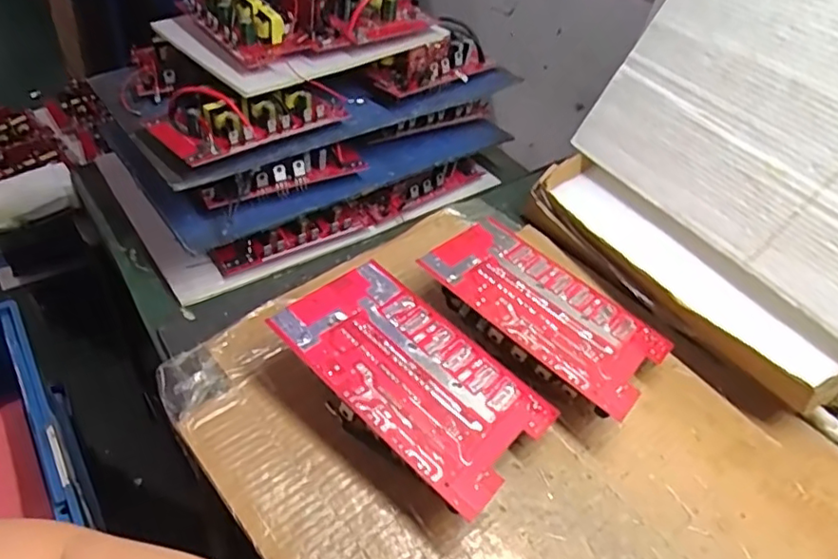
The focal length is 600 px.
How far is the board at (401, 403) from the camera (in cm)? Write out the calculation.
Endpoints: (283, 308), (497, 491)
Real size ≈ 21.9 cm
Apparent size = √((497 - 283)² + (491 - 308)²) = 282 px
Depth = focal length × real size / apparent size = 600 × 21.9 / 282 = 46.6 cm
